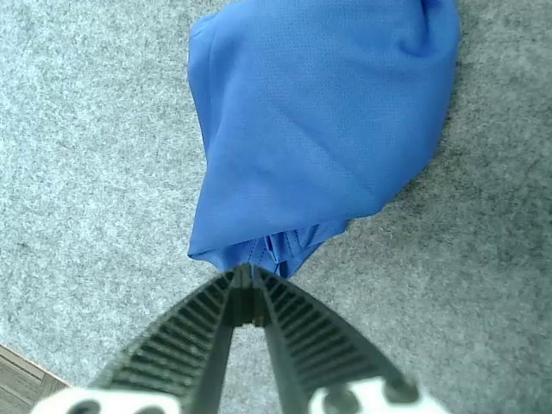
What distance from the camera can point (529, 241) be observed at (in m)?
0.216

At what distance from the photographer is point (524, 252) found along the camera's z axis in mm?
217

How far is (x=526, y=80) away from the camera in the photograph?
0.216m

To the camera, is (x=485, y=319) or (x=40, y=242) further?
(x=40, y=242)

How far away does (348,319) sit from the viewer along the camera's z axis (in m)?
0.236

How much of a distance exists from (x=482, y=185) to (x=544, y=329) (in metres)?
0.085

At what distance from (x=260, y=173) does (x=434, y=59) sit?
0.312ft

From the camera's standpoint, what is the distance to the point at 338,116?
0.181m

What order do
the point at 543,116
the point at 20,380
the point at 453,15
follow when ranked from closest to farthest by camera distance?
the point at 453,15
the point at 543,116
the point at 20,380

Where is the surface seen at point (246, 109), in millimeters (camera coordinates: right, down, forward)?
(-14, -49, 193)

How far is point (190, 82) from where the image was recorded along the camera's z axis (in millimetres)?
222

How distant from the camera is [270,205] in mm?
205

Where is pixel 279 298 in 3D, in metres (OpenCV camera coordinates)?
(0.001, 0.026, 0.113)

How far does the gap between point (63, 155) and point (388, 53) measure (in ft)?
0.773

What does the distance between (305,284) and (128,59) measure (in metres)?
0.197

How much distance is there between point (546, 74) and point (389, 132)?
10.9 centimetres

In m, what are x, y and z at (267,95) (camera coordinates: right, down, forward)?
(-0.003, -0.054, 0.186)

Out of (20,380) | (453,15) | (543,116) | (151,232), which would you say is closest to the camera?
(453,15)

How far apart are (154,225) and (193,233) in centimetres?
5.3

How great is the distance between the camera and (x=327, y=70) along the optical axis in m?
0.177

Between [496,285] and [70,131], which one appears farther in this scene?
[70,131]

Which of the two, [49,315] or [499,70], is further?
[49,315]

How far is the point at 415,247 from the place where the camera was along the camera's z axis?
22.8 cm
